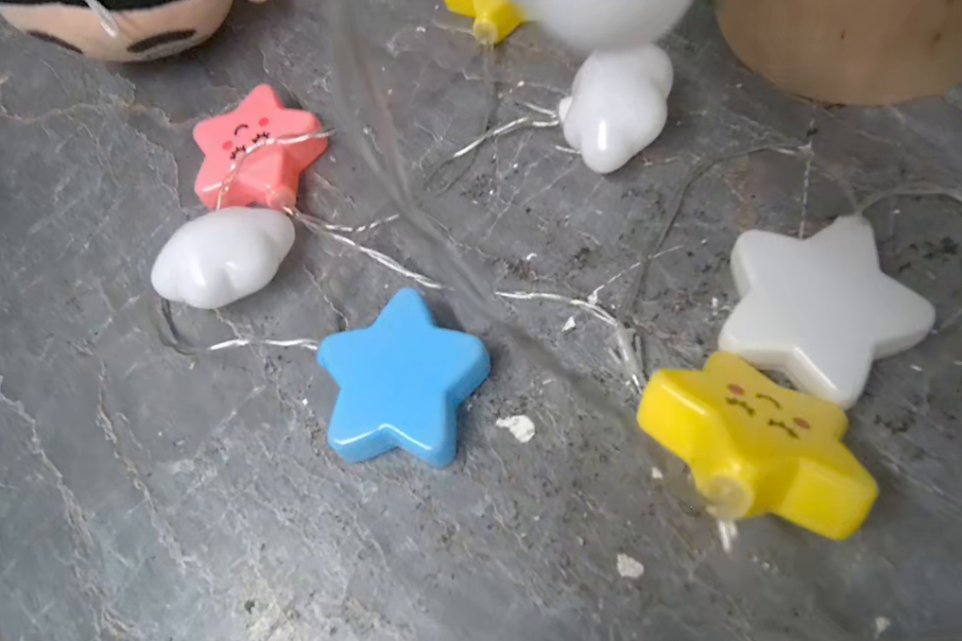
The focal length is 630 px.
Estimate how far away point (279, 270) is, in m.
0.257
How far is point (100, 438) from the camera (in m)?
0.241
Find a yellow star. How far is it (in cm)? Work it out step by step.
Pixel: (755, 436)
Edge pixels: (724, 517), (787, 389)
Size in the image = sqrt((787 - 724)**2 + (517 - 389)**2) = 143 px
Real size ~ 3.9 cm
Distance = focal length * real size / size in the image = 630 * 3.9 / 143 = 17.2 cm
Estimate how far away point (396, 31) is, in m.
0.301
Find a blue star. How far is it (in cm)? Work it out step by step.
Pixel: (403, 365)
Edge pixels: (398, 446), (408, 289)
Size in the image = sqrt((408 - 398)**2 + (446 - 289)**2) = 157 px
Real size ~ 5.1 cm
Distance = focal length * real size / size in the image = 630 * 5.1 / 157 = 20.5 cm
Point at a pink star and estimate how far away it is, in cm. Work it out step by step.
Pixel: (264, 141)
Edge pixels: (198, 147), (327, 147)
Size in the image = 327 - 198 = 129 px
Real size ~ 5.4 cm
Distance = focal length * real size / size in the image = 630 * 5.4 / 129 = 26.4 cm
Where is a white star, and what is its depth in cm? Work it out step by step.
Pixel: (818, 318)
Edge pixels: (788, 376), (865, 220)
Size in the image = sqrt((865 - 788)**2 + (376 - 220)**2) = 174 px
Real size ~ 5.4 cm
Distance = focal length * real size / size in the image = 630 * 5.4 / 174 = 19.6 cm
